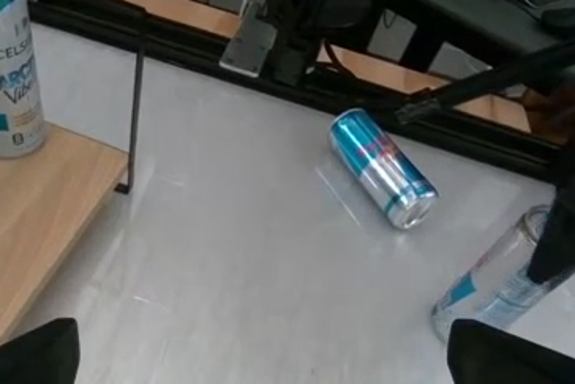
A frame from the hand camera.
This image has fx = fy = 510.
Measured from the fingertips, the blue-tabbed silver beverage can at <495, 293> is 361 millimetres away.
